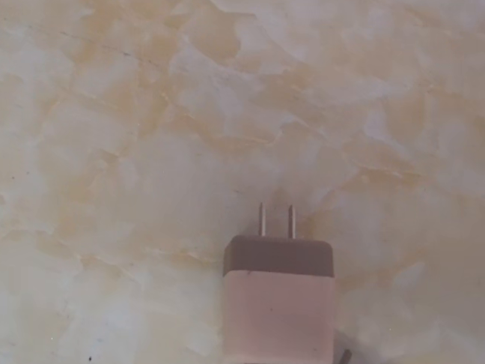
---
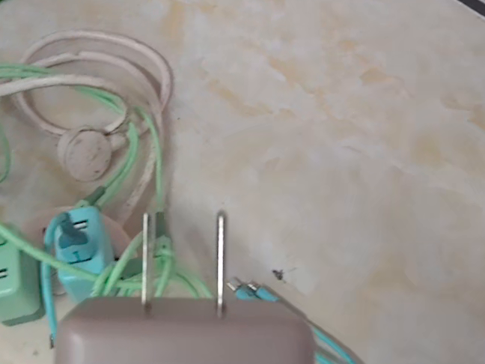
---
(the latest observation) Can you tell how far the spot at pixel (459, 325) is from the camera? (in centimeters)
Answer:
33.1 cm
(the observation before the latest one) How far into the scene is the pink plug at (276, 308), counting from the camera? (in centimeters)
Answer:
19.1 cm
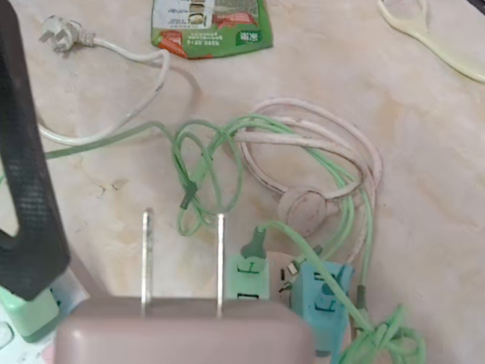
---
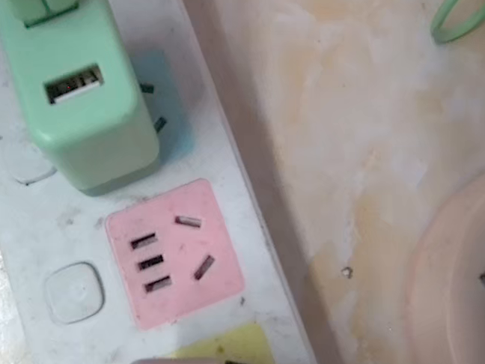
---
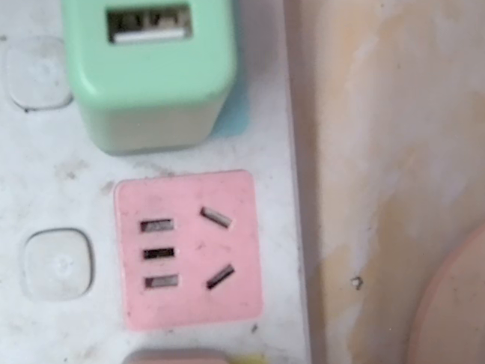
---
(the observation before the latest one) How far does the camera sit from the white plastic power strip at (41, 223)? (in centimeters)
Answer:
14.5 cm
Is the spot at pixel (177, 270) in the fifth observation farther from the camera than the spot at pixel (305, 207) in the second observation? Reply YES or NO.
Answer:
NO
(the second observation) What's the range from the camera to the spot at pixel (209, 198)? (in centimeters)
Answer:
36.4 cm
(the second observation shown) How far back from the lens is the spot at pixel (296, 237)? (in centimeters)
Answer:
35.4 cm
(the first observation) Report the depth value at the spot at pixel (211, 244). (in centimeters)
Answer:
22.1 cm
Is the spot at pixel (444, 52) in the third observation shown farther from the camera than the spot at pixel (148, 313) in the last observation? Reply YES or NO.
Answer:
YES
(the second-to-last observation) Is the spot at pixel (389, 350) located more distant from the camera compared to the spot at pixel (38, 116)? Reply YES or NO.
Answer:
YES
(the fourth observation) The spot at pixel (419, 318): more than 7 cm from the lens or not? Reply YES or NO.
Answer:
YES
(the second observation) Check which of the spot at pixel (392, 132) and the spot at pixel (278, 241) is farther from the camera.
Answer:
the spot at pixel (392, 132)
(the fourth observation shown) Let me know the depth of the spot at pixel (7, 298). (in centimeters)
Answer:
16.8 cm
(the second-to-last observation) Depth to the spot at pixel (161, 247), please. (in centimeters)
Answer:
14.7 cm
